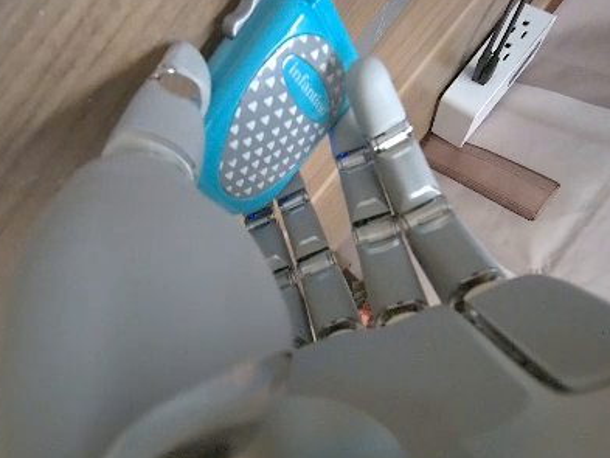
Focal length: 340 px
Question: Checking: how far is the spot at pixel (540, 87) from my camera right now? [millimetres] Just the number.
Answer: 487

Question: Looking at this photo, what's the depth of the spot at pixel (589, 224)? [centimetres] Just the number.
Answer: 41.2

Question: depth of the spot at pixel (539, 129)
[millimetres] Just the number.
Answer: 456

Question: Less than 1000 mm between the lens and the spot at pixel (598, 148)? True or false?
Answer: true

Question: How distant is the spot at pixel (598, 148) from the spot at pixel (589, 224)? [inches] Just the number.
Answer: 3.4

